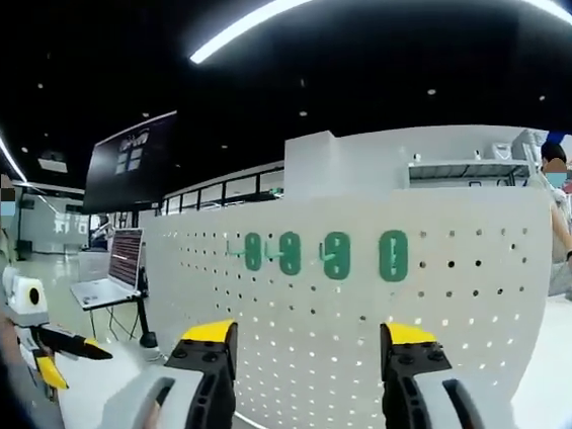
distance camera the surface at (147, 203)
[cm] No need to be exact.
Estimated at 60 centimetres.
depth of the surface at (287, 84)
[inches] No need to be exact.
Estimated at 87 inches.
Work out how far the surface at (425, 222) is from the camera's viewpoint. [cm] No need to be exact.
I'd estimate 15 centimetres.
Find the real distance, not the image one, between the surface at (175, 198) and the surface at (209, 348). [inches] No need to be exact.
Roughly 272 inches in a straight line.
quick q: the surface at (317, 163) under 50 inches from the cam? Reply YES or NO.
NO.
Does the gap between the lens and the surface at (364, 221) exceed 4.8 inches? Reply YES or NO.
YES.
